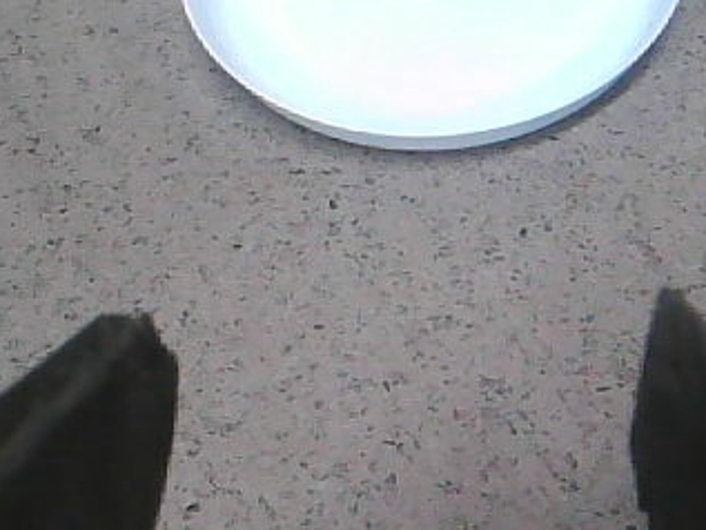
Estimate the camera's range to the spot at pixel (252, 493). [m]
0.308 m
Estimate the camera's range to the spot at pixel (540, 52). [m]
0.374 m
Estimate the camera's range to the spot at pixel (279, 72). [m]
0.377 m
Estimate the camera's range to the spot at pixel (223, 308). [m]
0.338 m
Estimate the camera's range to the spot at pixel (237, 96). [m]
0.383 m
Estimate the camera's range to the spot at pixel (517, 65). [m]
0.372 m
distance from the spot at pixel (517, 65) to the spot at pixel (223, 308)? [m]
0.131 m
For this image, is the spot at pixel (695, 341) less than 0.05 m away from the camera? (Y/N)
N
